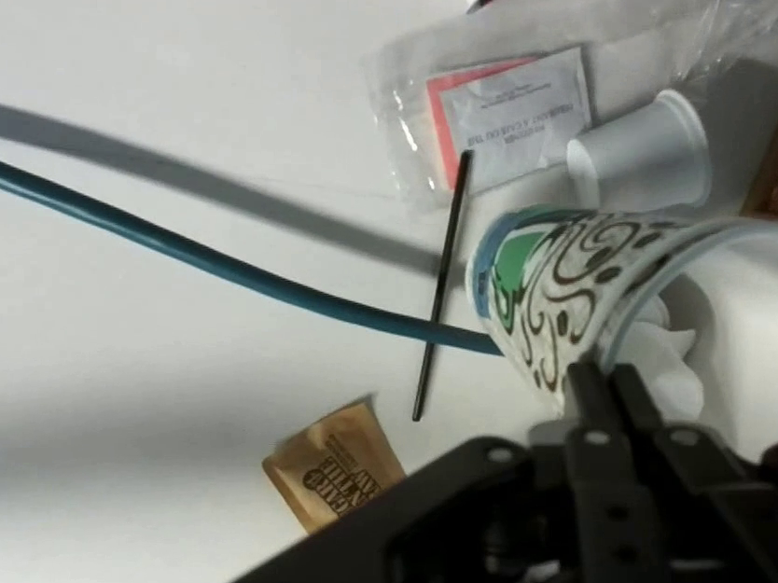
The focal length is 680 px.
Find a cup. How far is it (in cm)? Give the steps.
Position in the image: (638, 161)
Edges: (575, 186), (706, 138)
Size in pixels = sqrt((706 - 575)**2 + (186 - 138)**2) = 140 px
Physical size ~ 5.3 cm
Distance = focal length * physical size / size in pixels = 680 * 5.3 / 140 = 25.7 cm
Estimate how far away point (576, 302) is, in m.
0.176
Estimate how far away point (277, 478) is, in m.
0.291
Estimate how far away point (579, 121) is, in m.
0.290
